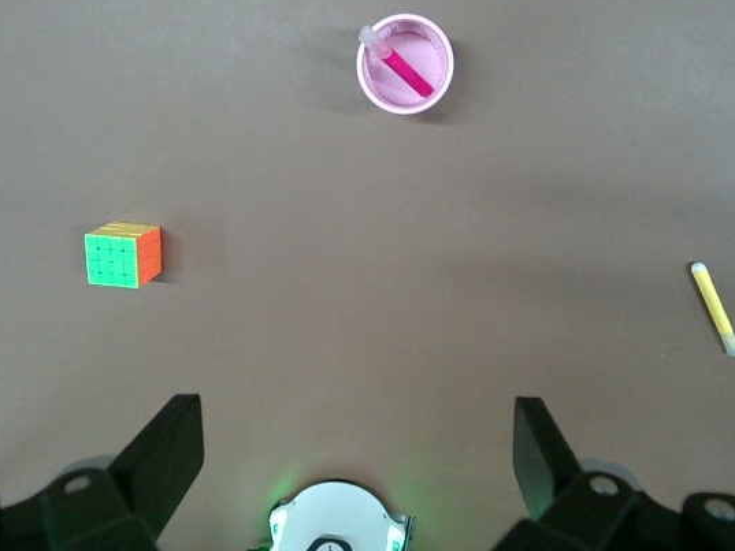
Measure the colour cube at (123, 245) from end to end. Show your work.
Real size ≈ 7.3 cm
Edge pixels: (123, 223), (123, 286)
Apparent size = 286 − 223 = 63 px
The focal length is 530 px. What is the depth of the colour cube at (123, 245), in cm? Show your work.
Depth = focal length × real size / apparent size = 530 × 7.3 / 63 = 61.4 cm
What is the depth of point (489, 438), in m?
0.685
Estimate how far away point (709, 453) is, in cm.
67.4
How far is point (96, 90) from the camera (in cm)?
59.7
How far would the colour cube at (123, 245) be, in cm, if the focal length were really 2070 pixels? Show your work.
Depth = focal length × real size / apparent size = 2070 × 7.3 / 63 = 239.9 cm
